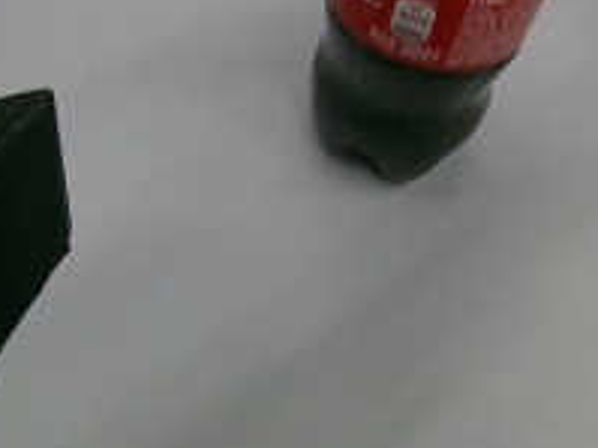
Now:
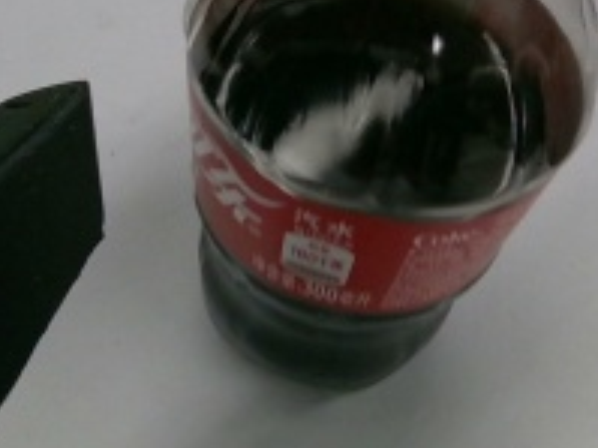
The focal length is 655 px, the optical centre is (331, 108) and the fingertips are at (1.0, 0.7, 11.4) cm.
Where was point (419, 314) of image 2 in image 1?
[466, 82]
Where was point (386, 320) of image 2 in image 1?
[446, 80]
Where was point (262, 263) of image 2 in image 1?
[376, 32]
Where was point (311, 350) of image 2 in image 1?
[393, 119]
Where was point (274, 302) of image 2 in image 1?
[378, 67]
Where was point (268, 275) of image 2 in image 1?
[379, 41]
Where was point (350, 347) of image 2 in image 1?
[421, 111]
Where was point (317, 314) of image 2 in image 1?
[404, 73]
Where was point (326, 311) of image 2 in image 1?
[410, 69]
